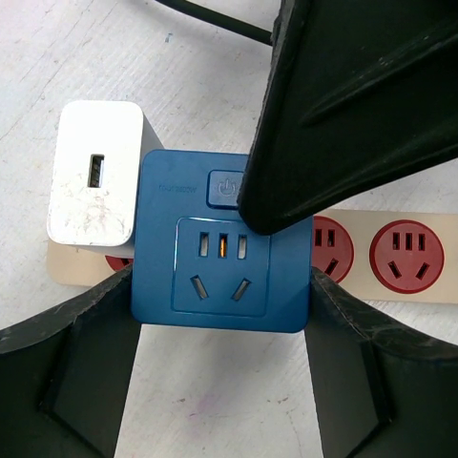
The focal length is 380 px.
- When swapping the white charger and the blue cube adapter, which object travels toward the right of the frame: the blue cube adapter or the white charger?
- the white charger
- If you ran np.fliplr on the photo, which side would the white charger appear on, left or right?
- right
